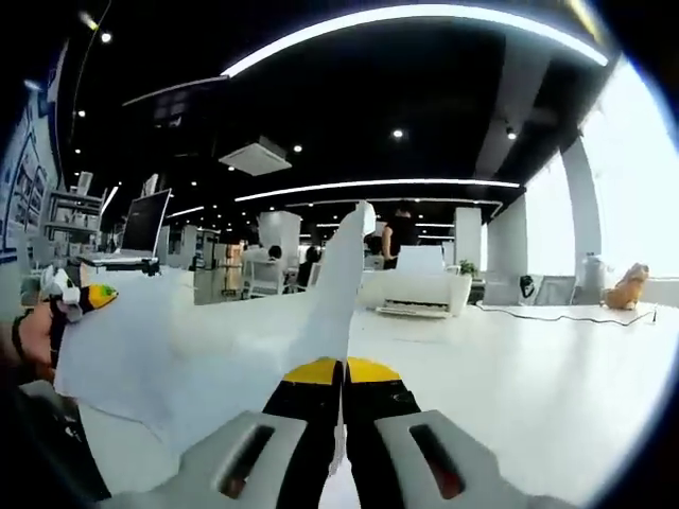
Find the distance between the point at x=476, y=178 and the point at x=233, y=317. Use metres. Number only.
4.42
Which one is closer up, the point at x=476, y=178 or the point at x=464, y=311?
point at x=464, y=311
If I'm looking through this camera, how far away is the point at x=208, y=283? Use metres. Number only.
4.58
